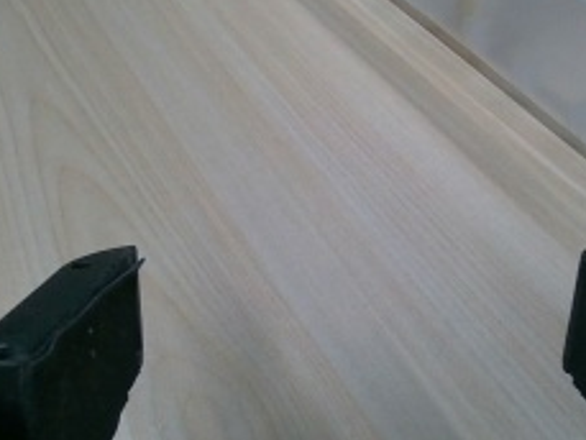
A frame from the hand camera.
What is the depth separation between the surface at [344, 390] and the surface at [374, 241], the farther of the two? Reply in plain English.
The gap is 2.5 centimeters.
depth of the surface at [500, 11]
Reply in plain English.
Somewhere near 17.1 centimeters.
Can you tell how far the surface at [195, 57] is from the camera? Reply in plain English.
It's 22.1 centimeters away.
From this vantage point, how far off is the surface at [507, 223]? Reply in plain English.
Around 16.4 centimeters.
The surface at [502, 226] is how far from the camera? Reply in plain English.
16.4 centimeters or so.
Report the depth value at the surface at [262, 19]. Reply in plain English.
Somewhere near 23.2 centimeters.
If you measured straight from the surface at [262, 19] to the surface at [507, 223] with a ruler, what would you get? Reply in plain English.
approx 13.2 centimeters
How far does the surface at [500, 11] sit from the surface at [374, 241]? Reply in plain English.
My estimate is 8.1 centimeters.
